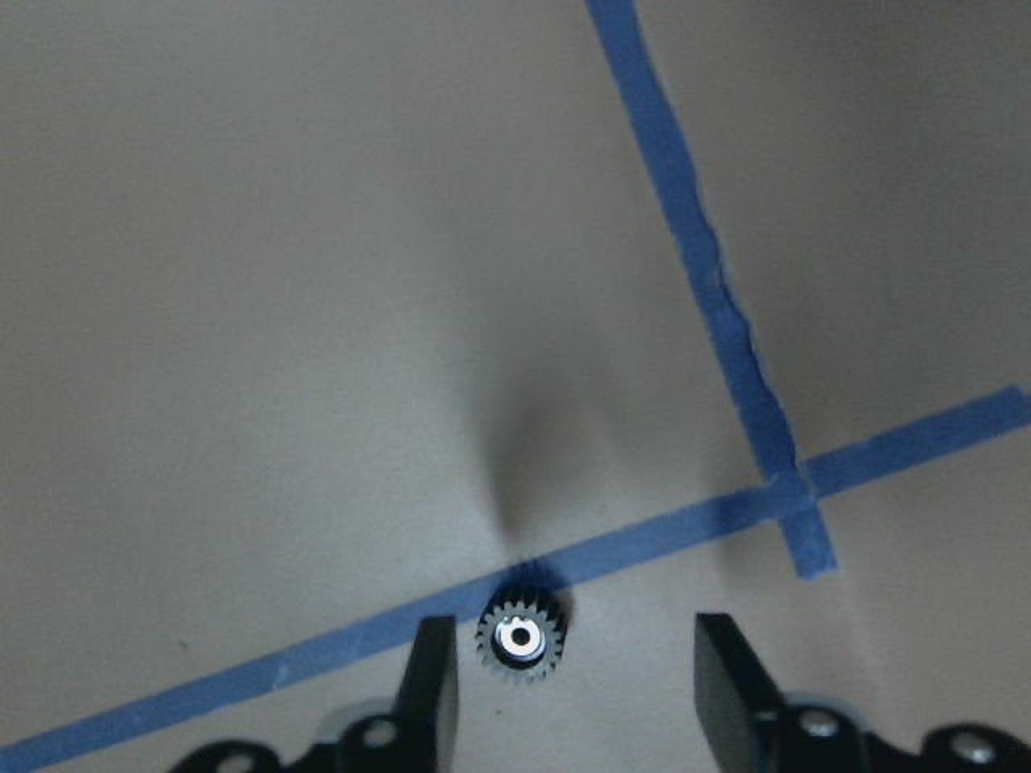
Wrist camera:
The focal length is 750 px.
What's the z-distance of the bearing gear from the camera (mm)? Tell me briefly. 185 mm from the camera.
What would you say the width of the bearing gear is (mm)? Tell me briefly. Roughly 21 mm.
